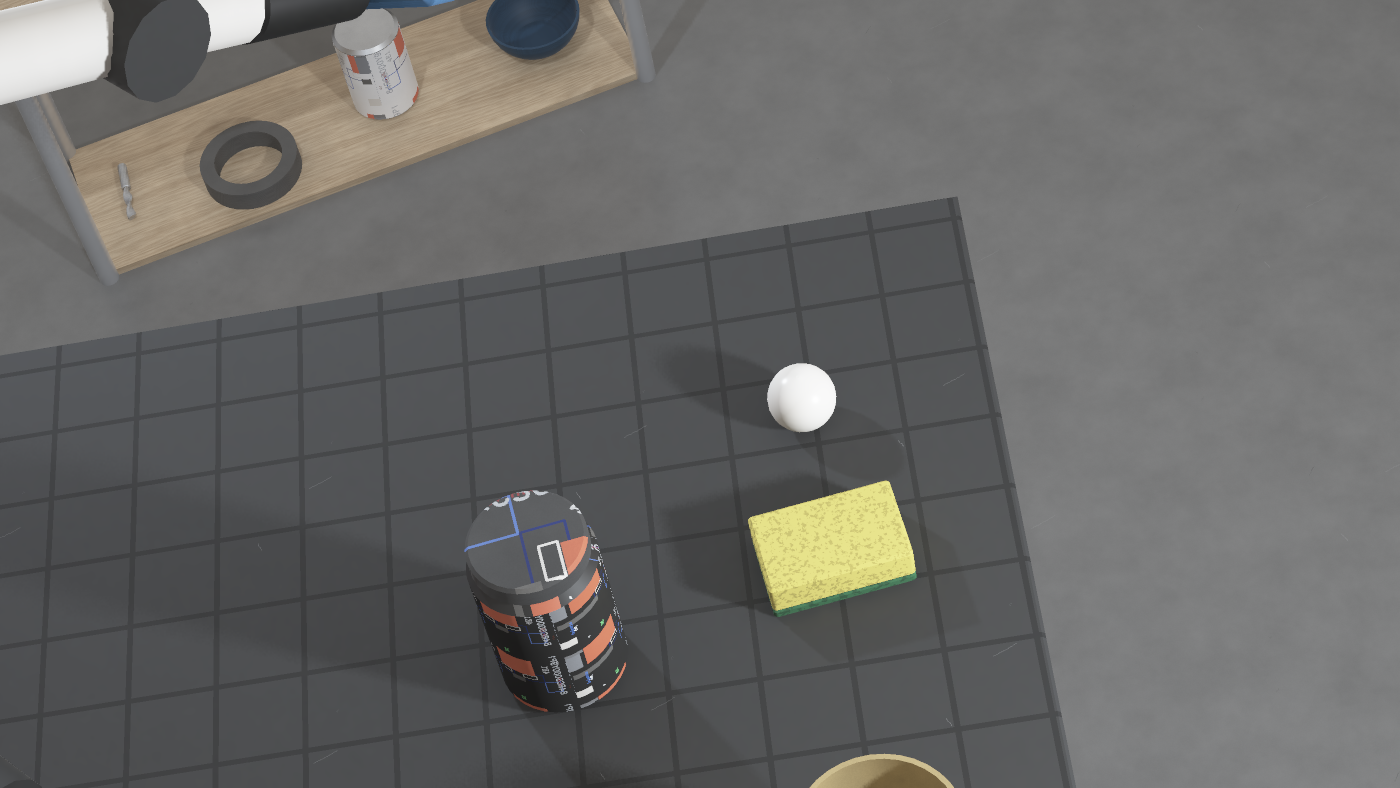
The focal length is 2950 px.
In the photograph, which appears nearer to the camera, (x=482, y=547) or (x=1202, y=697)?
(x=482, y=547)

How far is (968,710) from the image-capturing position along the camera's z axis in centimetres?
166.3

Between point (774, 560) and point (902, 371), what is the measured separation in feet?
0.57

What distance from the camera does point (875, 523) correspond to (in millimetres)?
1715

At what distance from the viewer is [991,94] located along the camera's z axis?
3162 millimetres

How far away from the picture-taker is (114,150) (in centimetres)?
328.5

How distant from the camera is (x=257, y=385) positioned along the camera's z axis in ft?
6.17

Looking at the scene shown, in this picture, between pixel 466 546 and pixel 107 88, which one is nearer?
pixel 466 546

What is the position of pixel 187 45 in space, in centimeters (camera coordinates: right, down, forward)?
(-23.5, -15.9, 134.9)

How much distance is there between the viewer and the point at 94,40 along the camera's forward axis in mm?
1316

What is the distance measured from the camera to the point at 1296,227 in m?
2.99

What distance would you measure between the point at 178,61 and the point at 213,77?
203.2 cm

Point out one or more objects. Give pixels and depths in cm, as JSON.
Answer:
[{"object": "sponge", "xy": [832, 548], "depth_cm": 170.8}]

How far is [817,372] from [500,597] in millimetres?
275

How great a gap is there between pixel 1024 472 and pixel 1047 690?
120.3 centimetres

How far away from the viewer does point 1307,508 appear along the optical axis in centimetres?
278.5

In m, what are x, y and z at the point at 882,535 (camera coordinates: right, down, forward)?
(0.106, 0.082, 1.709)
